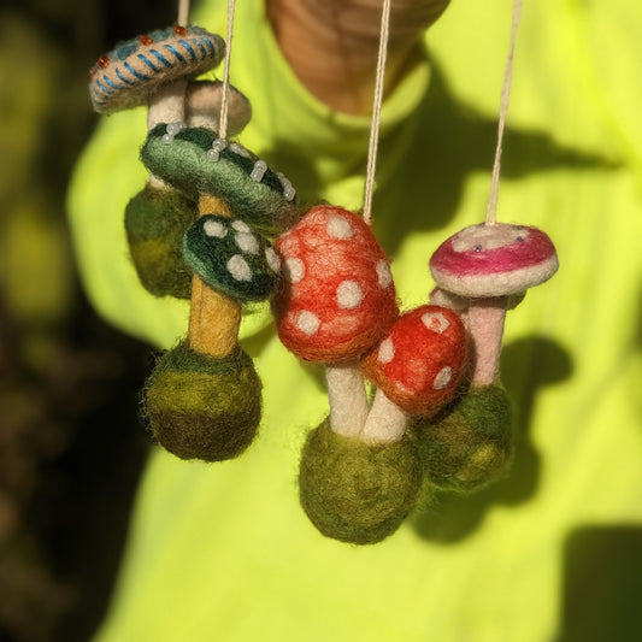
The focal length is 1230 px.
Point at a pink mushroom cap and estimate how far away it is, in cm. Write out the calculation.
Location: (494, 260)
Edge pixels: (430, 268), (555, 253)
Size in pixels = √((555 - 430)² + (268 - 253)²) = 126 px
True size ≈ 3.6 cm
Depth = focal length · true size / size in pixels = 1230 · 3.6 / 126 = 35.1 cm
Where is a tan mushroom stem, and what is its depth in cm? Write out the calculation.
Location: (212, 305)
Edge pixels: (210, 195), (216, 358)
Size in pixels = √((216 - 210)² + (358 - 195)²) = 163 px
True size ≈ 4.7 cm
Depth = focal length · true size / size in pixels = 1230 · 4.7 / 163 = 35.5 cm
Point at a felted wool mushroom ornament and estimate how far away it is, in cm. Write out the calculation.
Location: (221, 286)
Edge pixels: (206, 459), (213, 134)
Size in pixels = √((213 - 206)² + (459 - 134)²) = 325 px
True size ≈ 9.3 cm
Depth = focal length · true size / size in pixels = 1230 · 9.3 / 325 = 35.2 cm
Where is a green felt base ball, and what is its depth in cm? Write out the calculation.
Location: (357, 486)
Edge pixels: (300, 472), (416, 499)
Size in pixels = √((416 - 300)² + (499 - 472)²) = 119 px
True size ≈ 3.6 cm
Depth = focal length · true size / size in pixels = 1230 · 3.6 / 119 = 37.2 cm
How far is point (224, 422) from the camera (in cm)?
35.7
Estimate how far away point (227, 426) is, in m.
0.358
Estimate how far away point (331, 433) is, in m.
0.383
